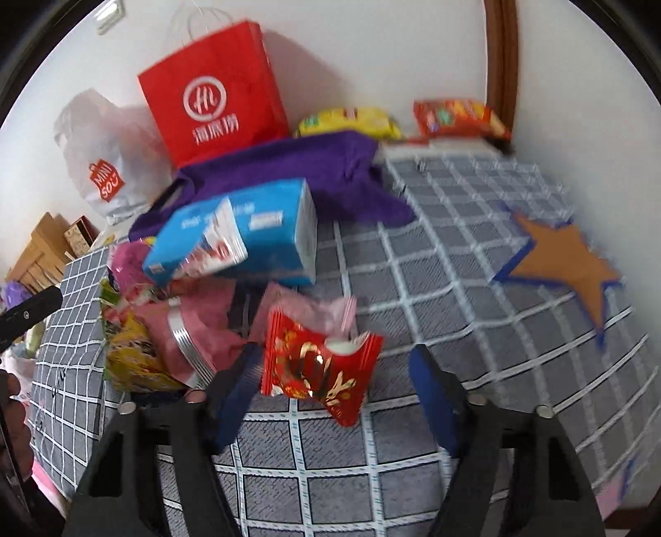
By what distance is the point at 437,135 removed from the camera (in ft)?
1.277

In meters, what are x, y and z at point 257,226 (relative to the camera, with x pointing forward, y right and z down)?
(0.181, -0.058, -0.041)

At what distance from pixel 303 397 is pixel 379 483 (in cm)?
7.1

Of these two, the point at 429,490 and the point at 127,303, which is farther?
the point at 127,303

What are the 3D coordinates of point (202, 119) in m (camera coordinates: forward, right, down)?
(0.340, -0.238, -0.289)

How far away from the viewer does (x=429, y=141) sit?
0.390 meters

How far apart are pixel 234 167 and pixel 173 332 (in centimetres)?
36.7

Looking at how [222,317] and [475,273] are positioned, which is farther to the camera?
[475,273]

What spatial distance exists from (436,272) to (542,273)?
4.17 inches

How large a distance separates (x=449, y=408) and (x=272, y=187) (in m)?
0.212

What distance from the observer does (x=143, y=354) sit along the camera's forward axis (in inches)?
4.95

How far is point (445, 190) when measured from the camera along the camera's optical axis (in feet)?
0.880

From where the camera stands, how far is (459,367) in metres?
0.141

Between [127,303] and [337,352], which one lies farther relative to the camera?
[127,303]

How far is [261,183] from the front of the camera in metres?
0.345

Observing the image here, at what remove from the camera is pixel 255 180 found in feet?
1.168

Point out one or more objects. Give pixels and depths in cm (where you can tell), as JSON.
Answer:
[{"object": "red packet", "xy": [318, 367], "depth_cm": 12.7}, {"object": "brown star", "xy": [566, 264]}]

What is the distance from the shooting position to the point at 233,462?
125 mm
